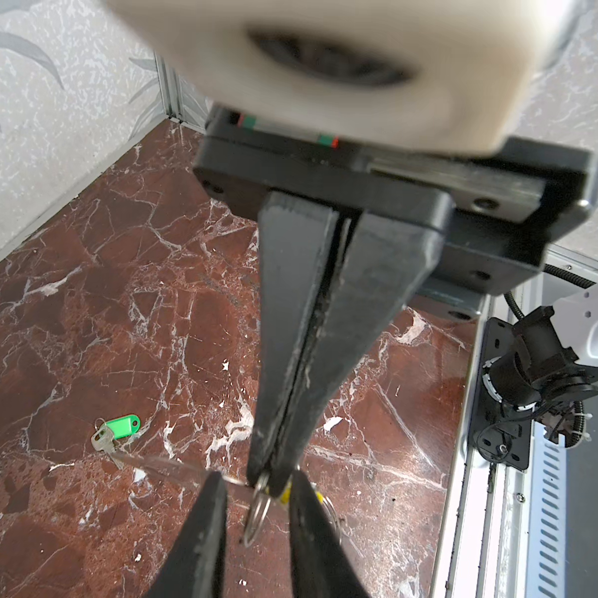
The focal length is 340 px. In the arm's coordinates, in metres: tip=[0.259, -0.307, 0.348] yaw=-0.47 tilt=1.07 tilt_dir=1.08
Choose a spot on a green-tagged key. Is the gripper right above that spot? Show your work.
Green-tagged key: pixel (118, 430)
Going straight down, the gripper lands at: (254, 492)
Error right in the image ≈ -0.154 m
Error up in the image ≈ 0.099 m
Image right, in the arm's axes = (cos(yaw), sin(yaw)) = (cos(-0.47), sin(-0.47)) = (0.892, -0.453)
Image up, in the arm's axes = (-sin(yaw), cos(yaw)) = (0.453, 0.892)
Move = error right × image right + error up × image up = -0.154 × (0.892, -0.453) + 0.099 × (0.453, 0.892) = (-0.093, 0.158) m
Goal = tip + move = (0.259, -0.307) + (-0.093, 0.158) = (0.166, -0.149) m
Distance to move = √((-0.093)² + 0.158²) = 0.183 m
Lined up (within 0.02 m)? 0.183 ≥ 0.02, so no
